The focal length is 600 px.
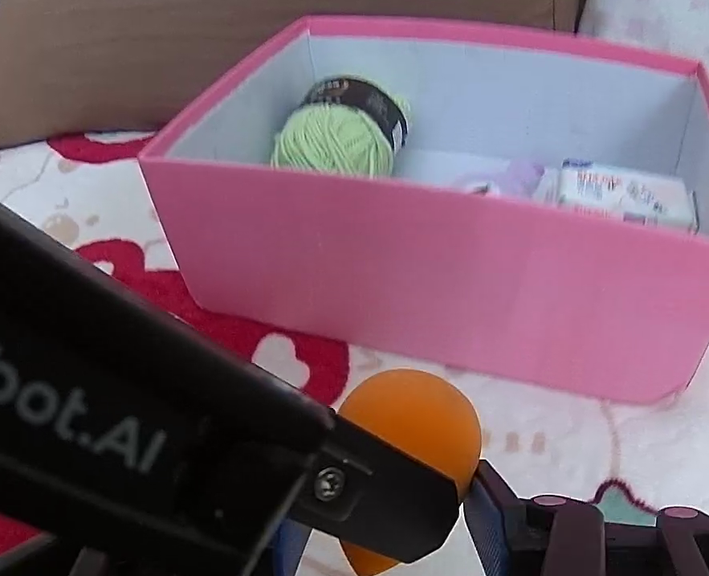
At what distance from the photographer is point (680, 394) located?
272 millimetres

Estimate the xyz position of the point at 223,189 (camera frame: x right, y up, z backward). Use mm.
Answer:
(-62, 47, -276)

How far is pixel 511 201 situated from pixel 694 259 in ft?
0.250

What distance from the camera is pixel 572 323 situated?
25.3 centimetres

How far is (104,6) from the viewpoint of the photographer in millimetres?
475

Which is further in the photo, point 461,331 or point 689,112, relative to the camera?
point 689,112

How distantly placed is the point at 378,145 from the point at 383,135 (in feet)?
0.049

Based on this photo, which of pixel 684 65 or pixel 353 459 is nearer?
pixel 353 459

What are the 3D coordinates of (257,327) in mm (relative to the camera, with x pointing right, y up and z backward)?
(-56, -22, -341)

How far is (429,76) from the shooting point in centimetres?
41.2

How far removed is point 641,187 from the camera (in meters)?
0.313

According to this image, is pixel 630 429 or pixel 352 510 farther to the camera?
pixel 630 429

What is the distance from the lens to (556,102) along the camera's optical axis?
15.22 inches

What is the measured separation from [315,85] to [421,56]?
7.8 cm

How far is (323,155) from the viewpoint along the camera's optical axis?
0.358 m

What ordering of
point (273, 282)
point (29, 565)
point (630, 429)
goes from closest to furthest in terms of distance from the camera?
point (29, 565), point (630, 429), point (273, 282)

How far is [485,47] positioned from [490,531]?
1.150 ft

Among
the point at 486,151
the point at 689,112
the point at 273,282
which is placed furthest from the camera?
the point at 486,151

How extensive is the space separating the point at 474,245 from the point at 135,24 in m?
0.398

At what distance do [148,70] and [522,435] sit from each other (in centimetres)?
43.3

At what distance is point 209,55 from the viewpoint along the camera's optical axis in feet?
1.521

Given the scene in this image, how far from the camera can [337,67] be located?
431 mm

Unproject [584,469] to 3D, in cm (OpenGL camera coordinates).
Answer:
(10.6, -8.3, -25.3)
